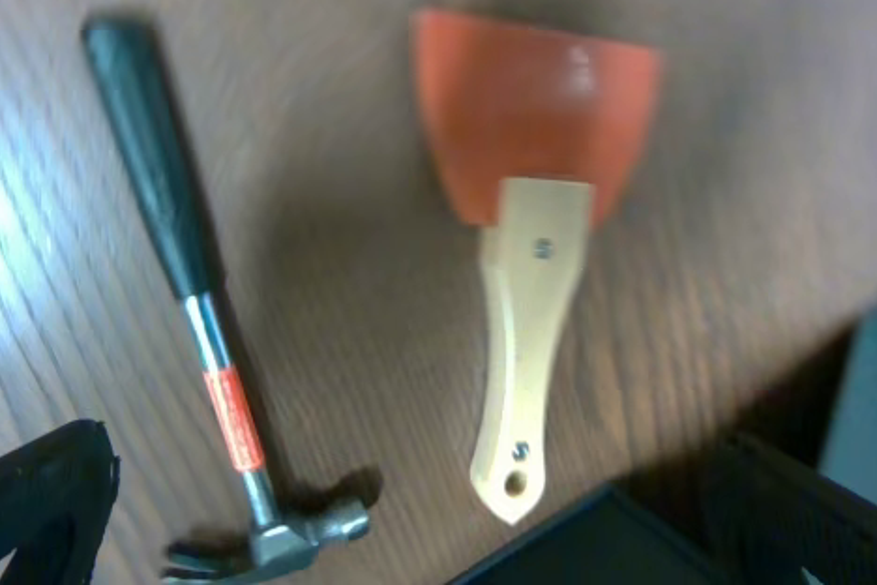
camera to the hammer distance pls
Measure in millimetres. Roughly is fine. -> Around 198 mm.
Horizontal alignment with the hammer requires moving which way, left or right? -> Left.
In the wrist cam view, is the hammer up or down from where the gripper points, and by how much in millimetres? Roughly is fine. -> Down 100 mm.
